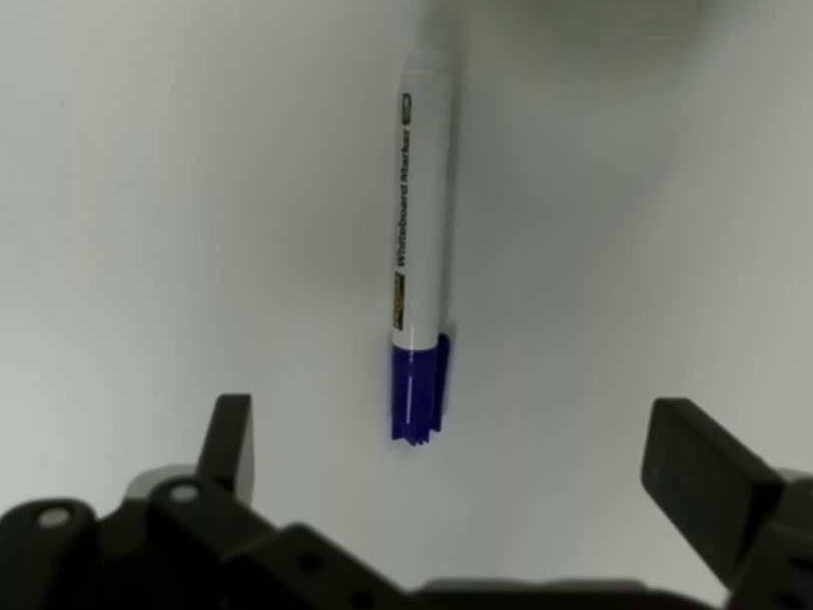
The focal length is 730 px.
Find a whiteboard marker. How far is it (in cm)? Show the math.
Pixel: (421, 203)
Edge pixels: (419, 444), (425, 19)
Size in pixels = sqrt((425 - 419)^2 + (444 - 19)^2) = 425 px
True size: about 14.0 cm
Depth = focal length * true size / size in pixels = 730 * 14.0 / 425 = 24.0 cm
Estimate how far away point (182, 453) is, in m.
0.278
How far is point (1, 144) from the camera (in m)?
0.232
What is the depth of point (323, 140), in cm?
23.4
